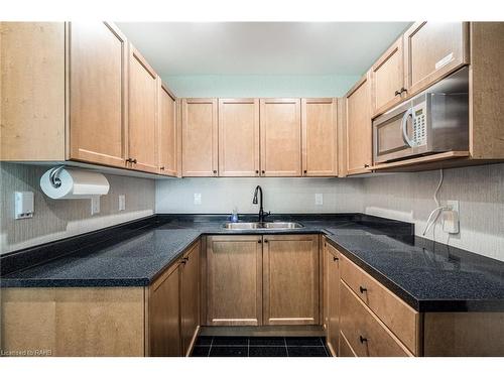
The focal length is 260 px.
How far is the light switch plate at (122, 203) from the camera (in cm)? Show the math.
Edge pixels: (121, 194), (121, 210)
Actual size ≈ 12.3 cm
Size in pixels = 210 - 194 = 16 px
Distance from the camera = focal length * actual size / size in pixels = 260 * 12.3 / 16 = 199.9 cm
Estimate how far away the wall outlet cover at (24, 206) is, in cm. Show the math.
Edge pixels: (24, 191), (24, 218)
Actual size ≈ 12.0 cm
Size in pixels = 218 - 191 = 27 px
Distance from the camera = focal length * actual size / size in pixels = 260 * 12.0 / 27 = 115.6 cm
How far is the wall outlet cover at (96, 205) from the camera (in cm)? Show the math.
Edge pixels: (95, 196), (95, 214)
Actual size ≈ 11.3 cm
Size in pixels = 214 - 196 = 18 px
Distance from the camera = focal length * actual size / size in pixels = 260 * 11.3 / 18 = 163.2 cm
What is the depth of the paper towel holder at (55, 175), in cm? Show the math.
Edge pixels: (58, 166), (55, 188)
Actual size ≈ 10.3 cm
Size in pixels = sqrt((58 - 55)^2 + (188 - 166)^2) = 22 px
Distance from the camera = focal length * actual size / size in pixels = 260 * 10.3 / 22 = 121.7 cm
